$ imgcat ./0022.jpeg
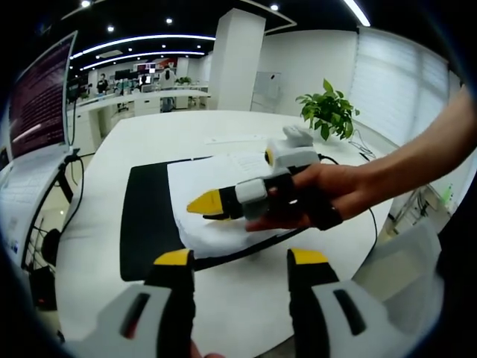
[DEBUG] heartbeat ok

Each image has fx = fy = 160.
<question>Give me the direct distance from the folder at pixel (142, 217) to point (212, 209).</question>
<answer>16.1cm</answer>
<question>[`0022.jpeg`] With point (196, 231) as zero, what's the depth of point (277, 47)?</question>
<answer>235.6cm</answer>
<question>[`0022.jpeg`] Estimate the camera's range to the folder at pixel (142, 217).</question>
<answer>25.0cm</answer>
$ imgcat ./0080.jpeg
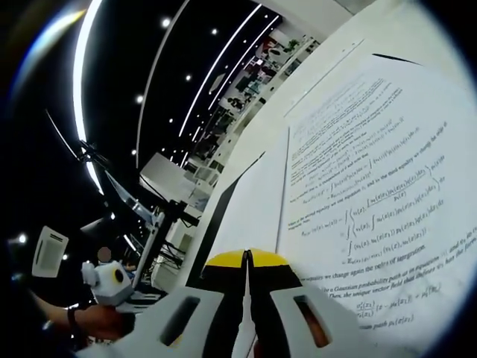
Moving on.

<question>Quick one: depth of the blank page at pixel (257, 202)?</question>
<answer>19.9cm</answer>
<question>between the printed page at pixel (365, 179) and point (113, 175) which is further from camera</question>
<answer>point (113, 175)</answer>
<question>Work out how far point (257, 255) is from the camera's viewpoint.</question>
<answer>10.1cm</answer>
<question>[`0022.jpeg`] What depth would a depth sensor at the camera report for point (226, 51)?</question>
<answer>205.5cm</answer>
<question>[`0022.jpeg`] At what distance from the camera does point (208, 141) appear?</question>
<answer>57.1cm</answer>
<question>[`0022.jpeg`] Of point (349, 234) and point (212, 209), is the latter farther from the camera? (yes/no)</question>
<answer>no</answer>
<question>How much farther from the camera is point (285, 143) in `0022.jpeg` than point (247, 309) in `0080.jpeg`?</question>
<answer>12.9cm</answer>
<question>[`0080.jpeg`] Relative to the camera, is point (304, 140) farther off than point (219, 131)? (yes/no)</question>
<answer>no</answer>
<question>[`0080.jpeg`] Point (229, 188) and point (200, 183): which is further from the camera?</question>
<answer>point (200, 183)</answer>
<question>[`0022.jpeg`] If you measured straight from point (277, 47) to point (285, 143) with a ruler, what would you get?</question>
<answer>390.0cm</answer>
